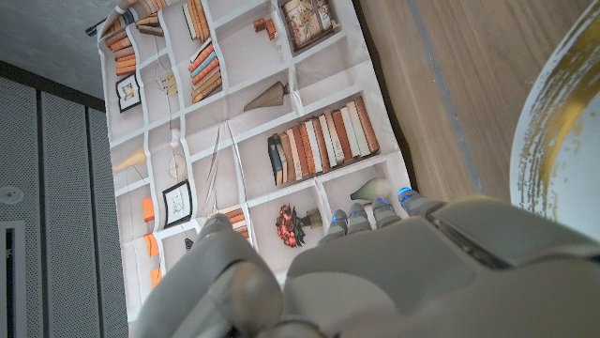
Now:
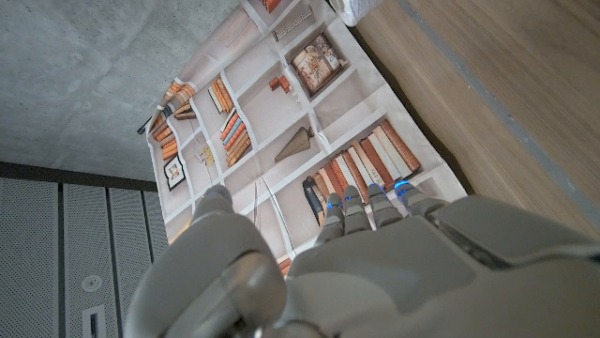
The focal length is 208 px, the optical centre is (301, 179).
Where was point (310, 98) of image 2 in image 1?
[294, 52]
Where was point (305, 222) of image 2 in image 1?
[263, 177]
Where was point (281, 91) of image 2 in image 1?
[265, 36]
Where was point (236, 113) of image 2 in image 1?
[211, 45]
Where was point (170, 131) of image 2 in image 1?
[128, 43]
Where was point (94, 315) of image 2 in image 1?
[10, 230]
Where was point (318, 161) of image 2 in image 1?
[287, 121]
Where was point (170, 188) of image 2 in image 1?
[121, 109]
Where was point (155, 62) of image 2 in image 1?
out of view
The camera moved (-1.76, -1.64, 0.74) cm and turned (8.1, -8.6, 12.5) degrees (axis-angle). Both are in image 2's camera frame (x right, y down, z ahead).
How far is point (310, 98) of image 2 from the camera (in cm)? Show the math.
Same point in image 1: (294, 52)
Lens distortion: small, but non-square pixels can throw off triangulation
Depth: about 59.6 cm
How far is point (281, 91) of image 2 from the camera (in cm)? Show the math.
Same point in image 1: (265, 36)
Lens distortion: small, but non-square pixels can throw off triangulation
Depth: about 64.0 cm
